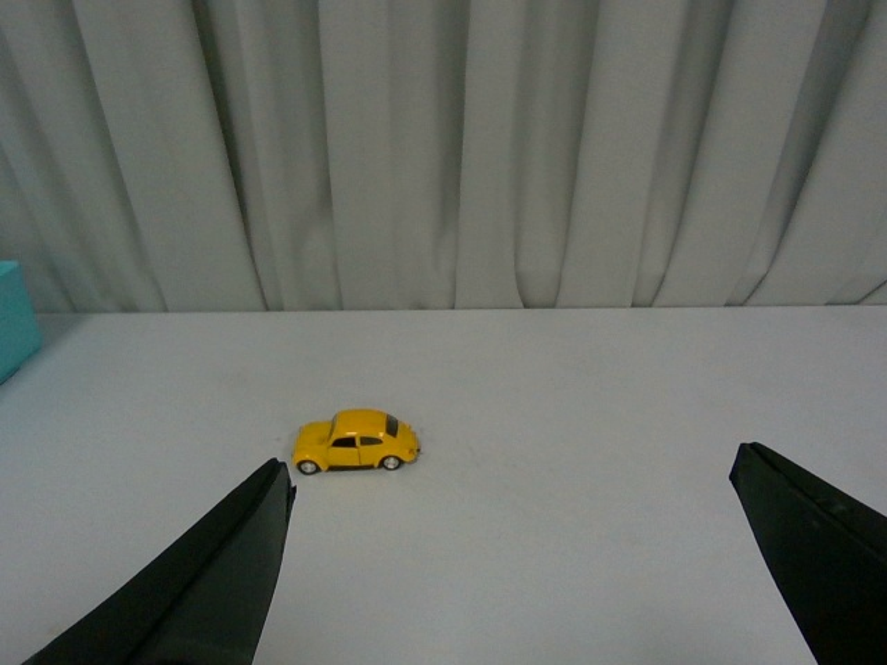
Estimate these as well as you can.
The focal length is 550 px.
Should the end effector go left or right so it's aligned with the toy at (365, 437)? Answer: left
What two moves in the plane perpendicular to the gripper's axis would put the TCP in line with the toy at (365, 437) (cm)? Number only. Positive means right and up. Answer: [-7.1, -21.4]
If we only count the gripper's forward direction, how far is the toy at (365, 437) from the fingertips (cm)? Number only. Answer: 26.1
